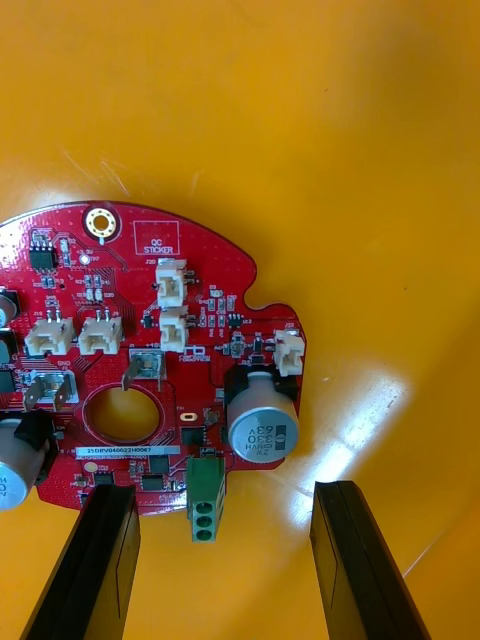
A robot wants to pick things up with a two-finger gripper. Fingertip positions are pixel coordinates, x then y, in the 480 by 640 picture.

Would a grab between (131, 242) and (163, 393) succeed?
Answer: No

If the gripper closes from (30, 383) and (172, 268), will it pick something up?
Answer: No

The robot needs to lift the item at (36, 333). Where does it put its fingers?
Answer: [[68, 273], [88, 383]]

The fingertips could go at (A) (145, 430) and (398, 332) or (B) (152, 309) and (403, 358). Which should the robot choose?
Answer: A

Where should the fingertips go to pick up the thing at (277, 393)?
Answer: [[219, 335], [319, 433]]

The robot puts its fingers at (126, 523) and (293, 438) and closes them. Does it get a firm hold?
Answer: No

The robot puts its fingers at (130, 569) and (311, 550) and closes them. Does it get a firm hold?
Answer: No

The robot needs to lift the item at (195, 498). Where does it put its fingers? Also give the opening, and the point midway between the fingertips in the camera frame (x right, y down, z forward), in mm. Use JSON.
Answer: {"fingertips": [[148, 488], [260, 487]], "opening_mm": 31, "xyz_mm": [-7, 49, 109]}

